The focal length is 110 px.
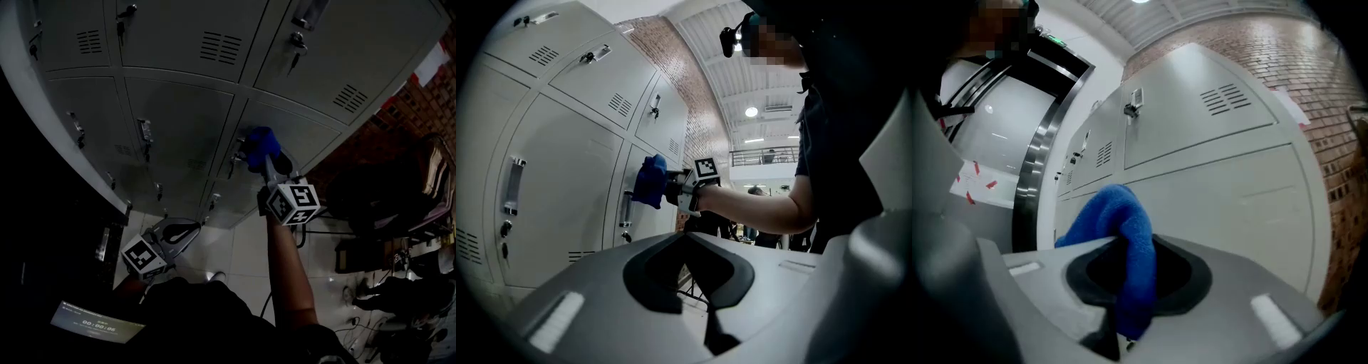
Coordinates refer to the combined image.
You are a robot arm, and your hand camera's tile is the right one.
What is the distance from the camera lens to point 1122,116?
0.939 feet

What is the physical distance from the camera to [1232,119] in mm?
109

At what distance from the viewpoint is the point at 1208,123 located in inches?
5.18

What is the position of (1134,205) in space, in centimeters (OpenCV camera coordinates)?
(-0.5, 2.1, 9.4)

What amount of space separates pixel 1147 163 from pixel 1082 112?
41.26 inches

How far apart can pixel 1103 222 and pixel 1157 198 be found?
0.09 meters

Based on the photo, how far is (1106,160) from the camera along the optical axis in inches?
10.58

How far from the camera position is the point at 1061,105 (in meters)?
0.70

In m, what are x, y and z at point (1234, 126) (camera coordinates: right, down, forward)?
(0.125, -0.075, 0.107)

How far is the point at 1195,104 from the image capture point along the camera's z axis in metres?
0.15

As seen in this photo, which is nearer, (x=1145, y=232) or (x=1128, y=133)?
(x=1145, y=232)

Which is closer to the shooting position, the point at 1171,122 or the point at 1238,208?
the point at 1238,208

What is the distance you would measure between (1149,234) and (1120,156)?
188mm

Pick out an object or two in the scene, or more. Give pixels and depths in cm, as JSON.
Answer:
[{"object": "blue cloth", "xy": [1130, 234], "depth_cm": 8.4}]

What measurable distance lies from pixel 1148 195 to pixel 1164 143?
0.09 meters

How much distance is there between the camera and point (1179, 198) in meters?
0.13

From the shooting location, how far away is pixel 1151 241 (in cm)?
8.6

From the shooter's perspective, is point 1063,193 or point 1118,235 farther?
point 1063,193
